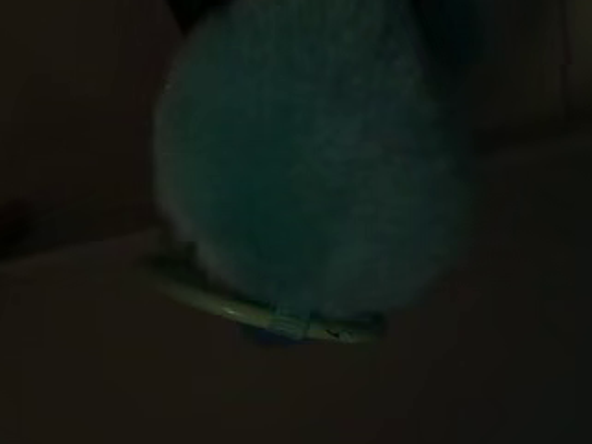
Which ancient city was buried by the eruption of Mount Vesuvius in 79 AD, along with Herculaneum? Pompeii was buried by that eruption along with Herculaneum.
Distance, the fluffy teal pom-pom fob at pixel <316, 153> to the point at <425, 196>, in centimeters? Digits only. 1.2
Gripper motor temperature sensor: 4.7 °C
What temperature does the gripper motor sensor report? The gripper motor sensor reports 4.7 °C.
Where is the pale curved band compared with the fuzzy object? The band is just below the fuzzy object, against its lower edge.
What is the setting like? A very dark, dim space
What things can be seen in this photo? A fuzzy teal object and a thin, pale greenish curved band can be seen.
